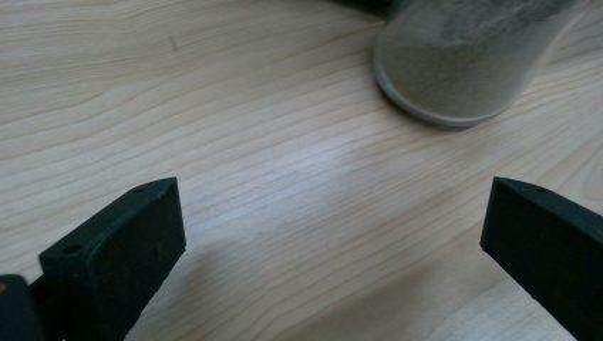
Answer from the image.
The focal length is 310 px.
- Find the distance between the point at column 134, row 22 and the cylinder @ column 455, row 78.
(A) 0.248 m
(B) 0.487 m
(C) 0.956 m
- (A) 0.248 m
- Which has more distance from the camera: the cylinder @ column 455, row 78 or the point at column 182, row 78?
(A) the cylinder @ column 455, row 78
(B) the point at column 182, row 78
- (B) the point at column 182, row 78
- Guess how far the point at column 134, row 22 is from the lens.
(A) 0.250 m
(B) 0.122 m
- (A) 0.250 m
